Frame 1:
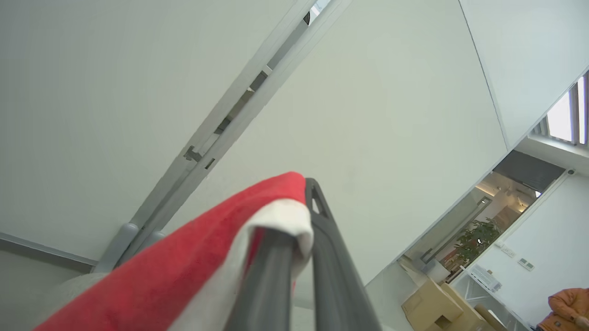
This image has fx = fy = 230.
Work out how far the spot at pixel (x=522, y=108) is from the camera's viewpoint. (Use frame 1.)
0.870 meters.
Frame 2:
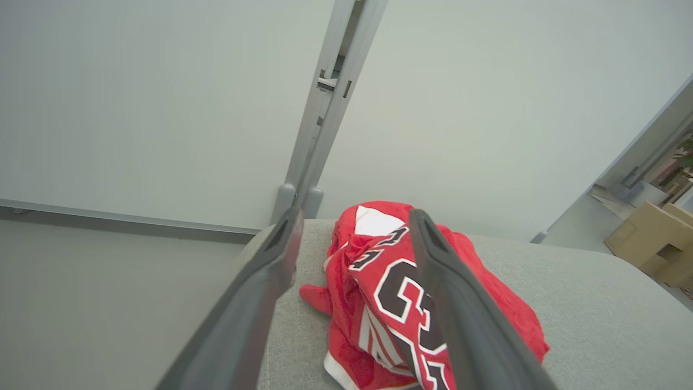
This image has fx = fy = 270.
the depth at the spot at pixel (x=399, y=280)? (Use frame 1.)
2.705 meters.
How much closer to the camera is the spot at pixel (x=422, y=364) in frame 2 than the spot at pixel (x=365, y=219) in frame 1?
0.692 meters.
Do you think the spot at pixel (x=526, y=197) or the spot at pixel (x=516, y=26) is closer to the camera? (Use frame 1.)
The spot at pixel (x=516, y=26).
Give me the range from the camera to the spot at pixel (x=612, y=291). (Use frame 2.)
0.477 meters.
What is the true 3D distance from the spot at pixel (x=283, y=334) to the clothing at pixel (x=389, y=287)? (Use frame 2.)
0.129 meters.
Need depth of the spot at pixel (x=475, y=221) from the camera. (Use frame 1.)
3.626 meters.
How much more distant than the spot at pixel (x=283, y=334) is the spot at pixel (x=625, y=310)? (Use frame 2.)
0.192 meters.
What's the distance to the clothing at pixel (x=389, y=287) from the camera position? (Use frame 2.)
0.181 meters.
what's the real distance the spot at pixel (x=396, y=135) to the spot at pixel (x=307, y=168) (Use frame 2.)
0.224 meters.
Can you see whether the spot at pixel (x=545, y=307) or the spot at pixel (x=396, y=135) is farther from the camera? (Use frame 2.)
The spot at pixel (x=396, y=135).
